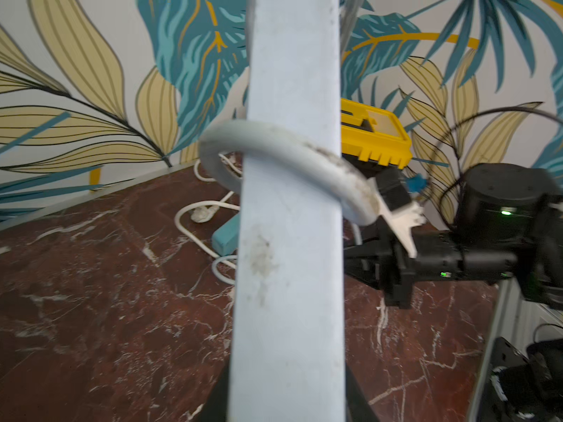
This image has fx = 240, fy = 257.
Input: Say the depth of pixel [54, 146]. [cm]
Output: 40.2 centimetres
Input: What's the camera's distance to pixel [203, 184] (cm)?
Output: 55.8 centimetres
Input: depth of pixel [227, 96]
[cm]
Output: 58.3 centimetres
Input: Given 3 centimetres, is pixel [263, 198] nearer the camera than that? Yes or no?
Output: no
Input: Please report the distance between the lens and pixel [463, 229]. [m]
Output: 0.255 metres
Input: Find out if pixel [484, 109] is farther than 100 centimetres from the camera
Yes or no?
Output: no
